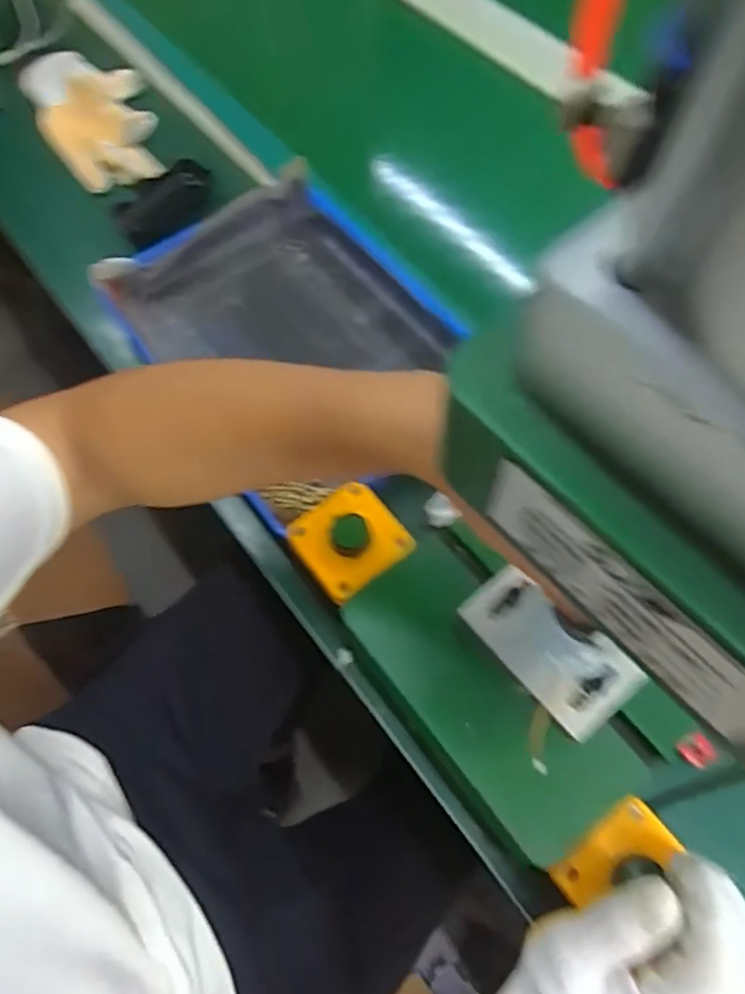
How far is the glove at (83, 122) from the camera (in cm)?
71.9
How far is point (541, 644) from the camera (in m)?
0.385
